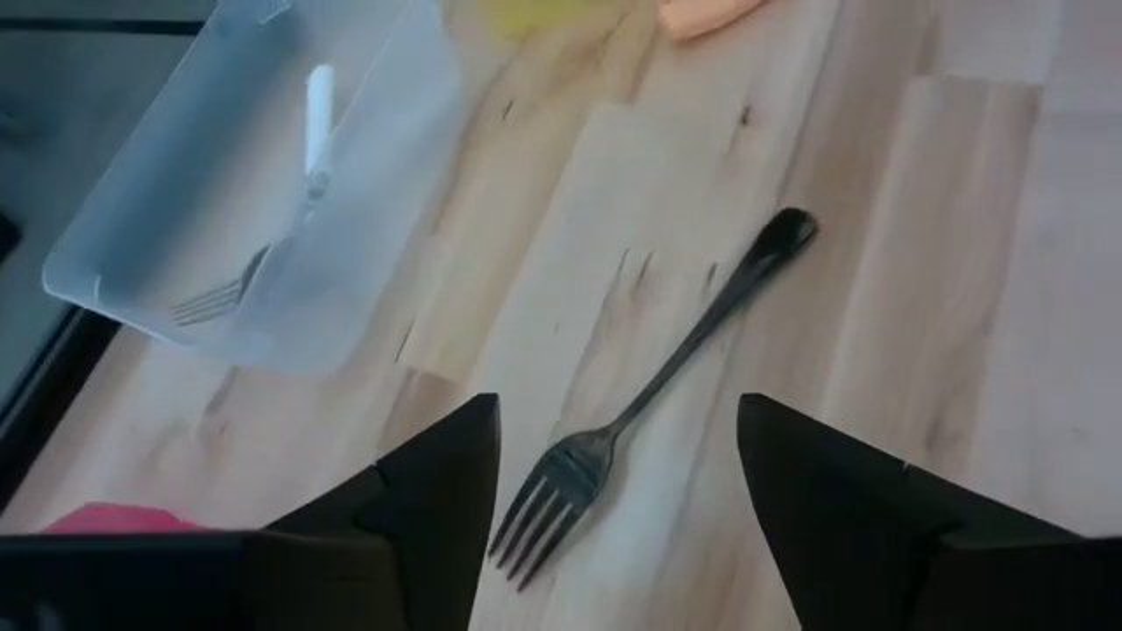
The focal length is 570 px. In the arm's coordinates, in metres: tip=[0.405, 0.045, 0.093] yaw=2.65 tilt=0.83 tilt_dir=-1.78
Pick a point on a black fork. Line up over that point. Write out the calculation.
Black fork: at (667, 377)
Spot straight below the gripper: (683, 492)
Gap right in the image: about -0.001 m
Gap up in the image: about 0.040 m
Image right, in the arm's axes = (cos(yaw), sin(yaw)) = (cos(2.65), sin(2.65)) = (-0.882, 0.472)
Image up, in the arm's axes = (-sin(yaw), cos(yaw)) = (-0.472, -0.882)
Move = gap right * image right + gap up * image up = -0.001 * (-0.882, 0.472) + 0.040 * (-0.472, -0.882) = (-0.018, -0.036) m
Goal = tip + move = (0.405, 0.045) + (-0.018, -0.036) = (0.387, 0.009) m
Distance to move = sqrt((-0.018)^2 + (-0.036)^2) = 0.040 m
Lined up before moving (within 0.02 m)? 0.040 >= 0.02, so no
